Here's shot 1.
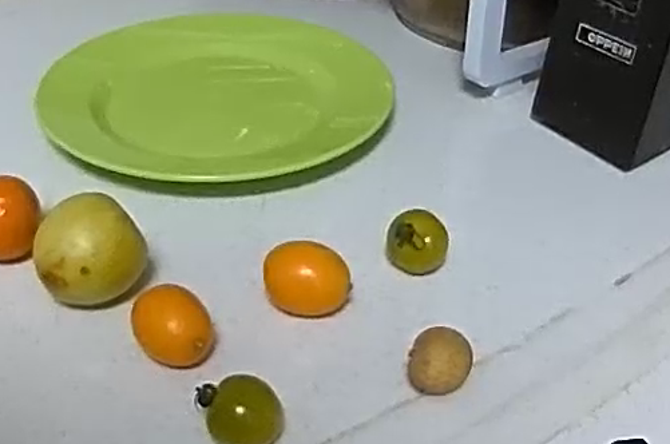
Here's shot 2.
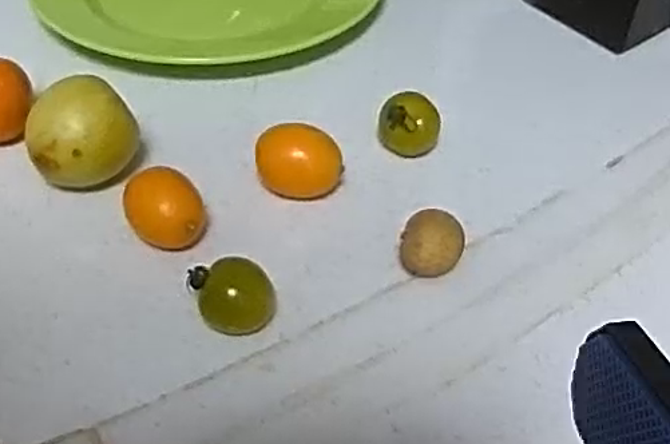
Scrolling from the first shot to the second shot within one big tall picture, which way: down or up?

Down.

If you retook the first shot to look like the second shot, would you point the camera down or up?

Down.

